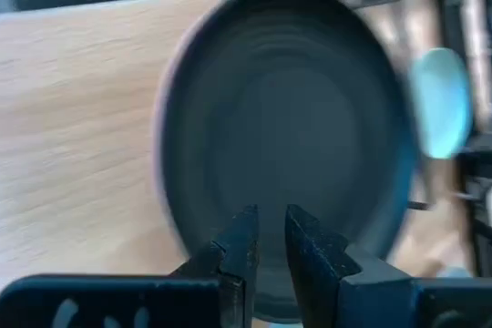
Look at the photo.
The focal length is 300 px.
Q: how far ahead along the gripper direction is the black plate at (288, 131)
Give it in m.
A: 0.095 m
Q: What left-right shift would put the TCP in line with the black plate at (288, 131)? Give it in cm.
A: right: 1.6 cm
